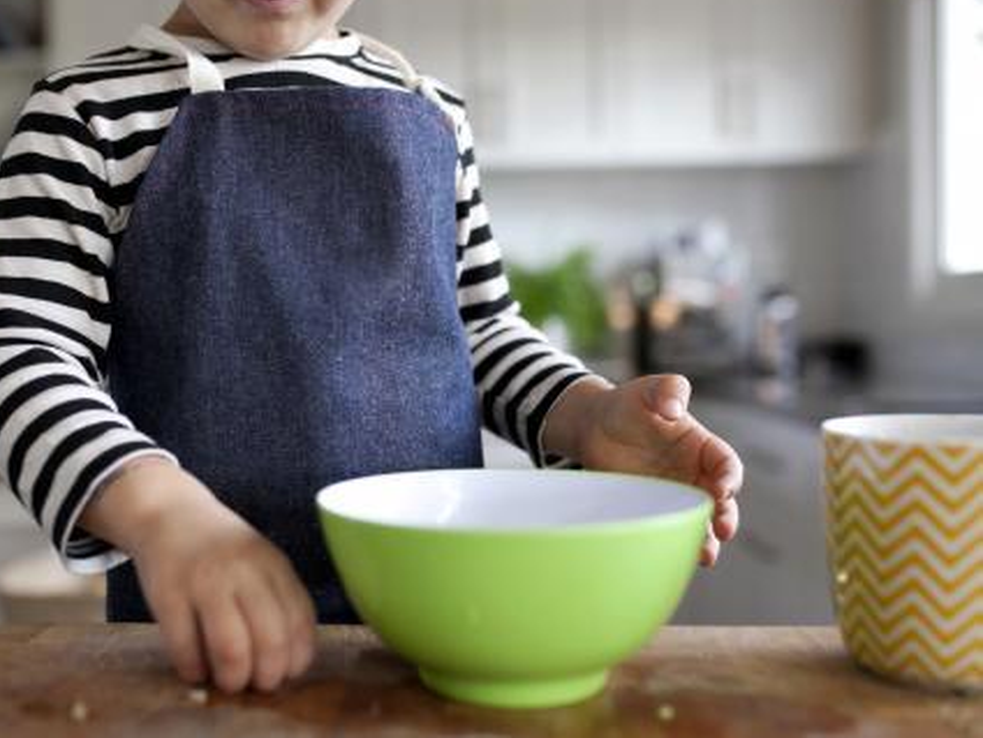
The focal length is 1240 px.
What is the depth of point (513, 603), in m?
0.499
